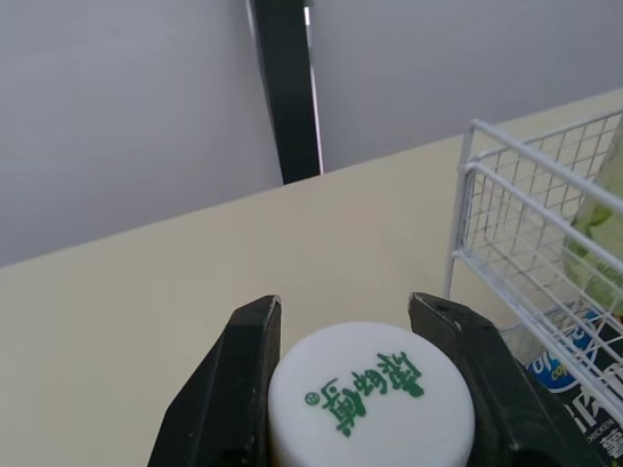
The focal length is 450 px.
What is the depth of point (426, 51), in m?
0.695
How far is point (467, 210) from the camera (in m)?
0.223
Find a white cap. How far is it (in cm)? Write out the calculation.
Position in the image: (370, 407)
Edge pixels: (270, 431), (472, 431)
Span in pixels = 472 − 270 = 202 px
Actual span ≈ 2.9 cm
Depth = focal length × actual span / span in pixels = 450 × 2.9 / 202 = 6.5 cm
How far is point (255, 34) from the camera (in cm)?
60.5
